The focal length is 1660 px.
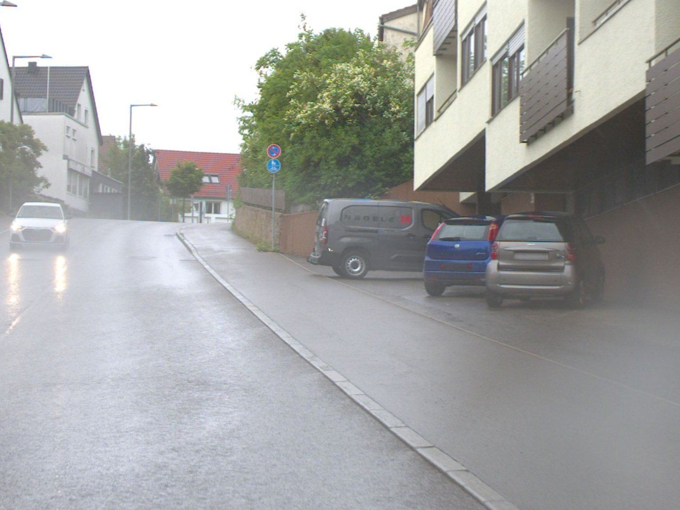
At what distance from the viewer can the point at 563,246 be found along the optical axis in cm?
2673

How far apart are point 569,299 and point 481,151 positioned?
36.9 feet

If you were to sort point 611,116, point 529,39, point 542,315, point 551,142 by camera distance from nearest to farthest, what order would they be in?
point 611,116, point 542,315, point 551,142, point 529,39

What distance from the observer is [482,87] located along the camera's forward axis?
120 ft

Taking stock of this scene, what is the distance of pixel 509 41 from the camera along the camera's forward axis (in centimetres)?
3289

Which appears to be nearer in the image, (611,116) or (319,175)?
(611,116)

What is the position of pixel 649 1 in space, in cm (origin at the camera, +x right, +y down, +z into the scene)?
(462, -376, 2484)

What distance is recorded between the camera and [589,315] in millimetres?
26135

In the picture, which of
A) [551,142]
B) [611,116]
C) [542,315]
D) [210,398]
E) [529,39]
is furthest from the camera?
[529,39]

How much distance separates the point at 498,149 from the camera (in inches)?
1317

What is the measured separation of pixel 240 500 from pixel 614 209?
22846mm

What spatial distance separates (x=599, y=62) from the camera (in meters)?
24.5

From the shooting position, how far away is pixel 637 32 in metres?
22.1

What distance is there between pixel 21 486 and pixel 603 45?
1599cm

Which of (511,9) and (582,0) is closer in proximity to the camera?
(582,0)

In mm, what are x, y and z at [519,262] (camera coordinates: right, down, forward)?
(2914, 110, 26989)

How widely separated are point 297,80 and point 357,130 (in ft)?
12.9

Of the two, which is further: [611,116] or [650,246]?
[650,246]

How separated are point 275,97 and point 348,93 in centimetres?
574

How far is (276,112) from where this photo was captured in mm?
55413

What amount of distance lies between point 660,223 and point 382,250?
36.2ft

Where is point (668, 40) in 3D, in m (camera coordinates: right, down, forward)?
(4.03, -2.62, 20.41)

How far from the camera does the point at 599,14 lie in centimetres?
2479
